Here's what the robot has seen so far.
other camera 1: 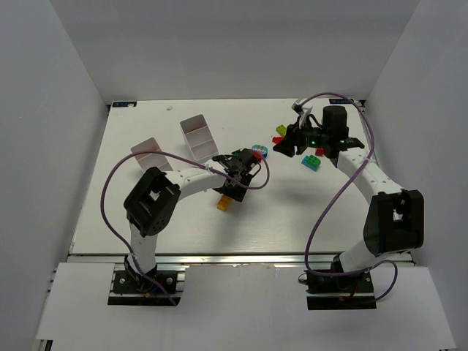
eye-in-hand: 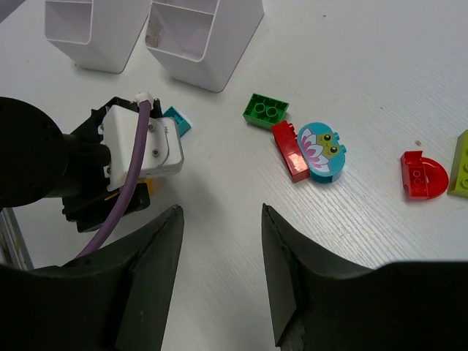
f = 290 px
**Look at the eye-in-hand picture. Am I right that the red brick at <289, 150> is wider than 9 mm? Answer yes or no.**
Yes

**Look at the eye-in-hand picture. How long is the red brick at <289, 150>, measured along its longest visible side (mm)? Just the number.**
69

